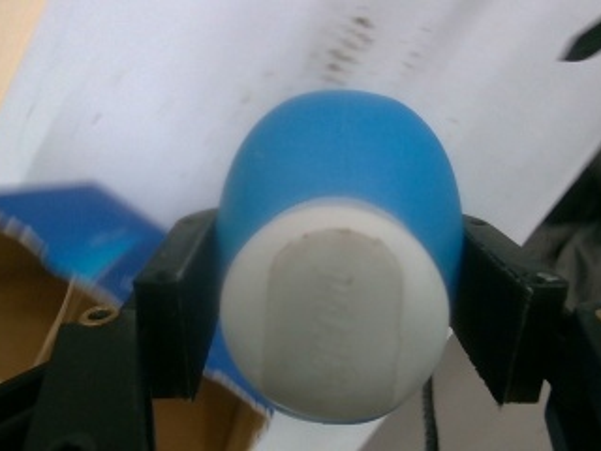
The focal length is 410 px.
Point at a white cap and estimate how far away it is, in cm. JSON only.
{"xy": [335, 295], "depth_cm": 6.6}
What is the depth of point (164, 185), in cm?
40.2
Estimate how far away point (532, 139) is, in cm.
36.4
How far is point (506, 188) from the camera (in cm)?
37.3
